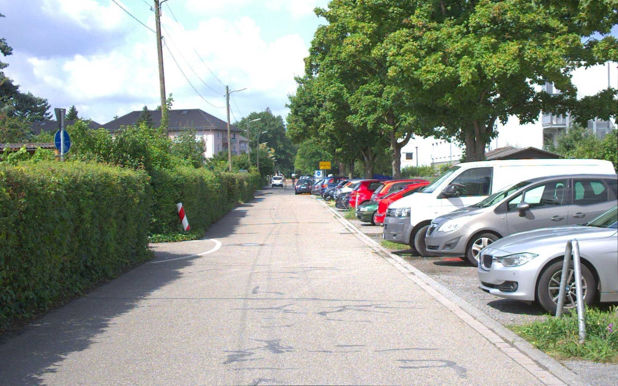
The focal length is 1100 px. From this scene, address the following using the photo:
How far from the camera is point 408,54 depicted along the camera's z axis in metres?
22.8

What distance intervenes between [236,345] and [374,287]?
19.3ft

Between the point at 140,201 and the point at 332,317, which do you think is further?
the point at 140,201

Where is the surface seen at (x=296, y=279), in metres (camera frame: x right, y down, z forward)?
(-0.16, 1.40, 17.16)

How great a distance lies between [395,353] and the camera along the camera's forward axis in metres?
9.85

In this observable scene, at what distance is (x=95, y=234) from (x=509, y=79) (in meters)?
11.4

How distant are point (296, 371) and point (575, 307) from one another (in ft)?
14.4

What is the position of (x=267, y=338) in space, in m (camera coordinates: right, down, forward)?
(-0.38, 1.44, 10.66)

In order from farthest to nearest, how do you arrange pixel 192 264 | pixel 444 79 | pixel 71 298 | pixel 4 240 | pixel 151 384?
pixel 444 79, pixel 192 264, pixel 71 298, pixel 4 240, pixel 151 384

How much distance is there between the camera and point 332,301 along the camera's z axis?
14.1 metres

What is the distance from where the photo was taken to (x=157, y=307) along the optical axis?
1313 centimetres

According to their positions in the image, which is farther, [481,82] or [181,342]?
[481,82]

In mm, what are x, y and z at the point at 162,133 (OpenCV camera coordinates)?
(-3985, -1518, 30464)

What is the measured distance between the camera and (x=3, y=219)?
10.2m

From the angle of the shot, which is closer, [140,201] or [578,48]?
[140,201]

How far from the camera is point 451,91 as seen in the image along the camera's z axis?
24013 mm

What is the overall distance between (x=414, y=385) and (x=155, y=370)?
217 centimetres

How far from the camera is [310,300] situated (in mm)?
14003

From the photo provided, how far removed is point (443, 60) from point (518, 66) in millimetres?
1499

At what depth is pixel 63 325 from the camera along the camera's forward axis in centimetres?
1150

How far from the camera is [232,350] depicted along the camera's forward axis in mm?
9943

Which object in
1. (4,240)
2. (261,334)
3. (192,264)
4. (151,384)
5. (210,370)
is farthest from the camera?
(192,264)

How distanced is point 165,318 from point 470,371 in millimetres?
4363
